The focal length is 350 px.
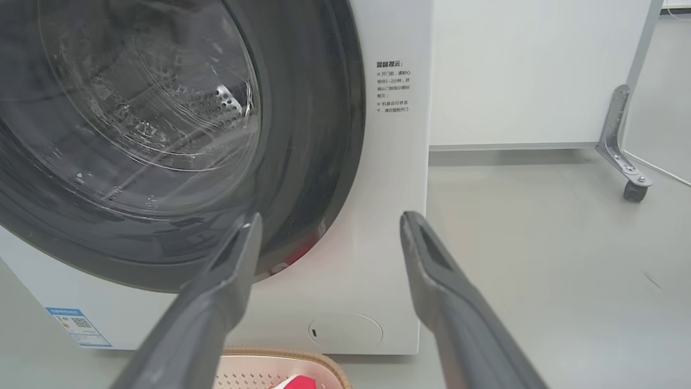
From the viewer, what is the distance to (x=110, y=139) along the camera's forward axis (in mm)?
419

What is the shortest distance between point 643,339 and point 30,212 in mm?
939

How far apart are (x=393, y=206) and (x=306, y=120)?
0.482ft

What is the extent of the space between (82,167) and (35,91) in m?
0.092

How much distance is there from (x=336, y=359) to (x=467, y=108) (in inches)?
29.79

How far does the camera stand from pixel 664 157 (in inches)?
42.27

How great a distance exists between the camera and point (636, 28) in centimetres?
84.9

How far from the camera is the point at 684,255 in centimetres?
73.6

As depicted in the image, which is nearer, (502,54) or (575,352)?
(575,352)

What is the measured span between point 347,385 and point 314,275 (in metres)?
0.141

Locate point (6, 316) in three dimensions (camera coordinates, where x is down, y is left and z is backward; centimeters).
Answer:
(27.8, 77.4, -76.7)

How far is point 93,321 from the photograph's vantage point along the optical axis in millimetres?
550

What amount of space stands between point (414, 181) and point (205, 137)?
0.241 metres

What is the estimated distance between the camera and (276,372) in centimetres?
47.2

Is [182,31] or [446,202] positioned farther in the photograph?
[446,202]

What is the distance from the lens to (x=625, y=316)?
2.059 feet

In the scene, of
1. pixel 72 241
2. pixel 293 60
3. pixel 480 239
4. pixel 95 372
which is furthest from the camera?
pixel 480 239

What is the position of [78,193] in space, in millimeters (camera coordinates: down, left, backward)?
(-1, 325, -425)

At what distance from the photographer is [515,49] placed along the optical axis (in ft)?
2.991

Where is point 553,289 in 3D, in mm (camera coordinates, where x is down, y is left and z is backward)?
(189, -415, -701)

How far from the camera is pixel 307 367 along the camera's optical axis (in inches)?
17.70

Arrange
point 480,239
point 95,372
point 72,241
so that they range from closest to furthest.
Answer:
point 72,241
point 95,372
point 480,239

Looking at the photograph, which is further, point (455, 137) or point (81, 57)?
point (455, 137)
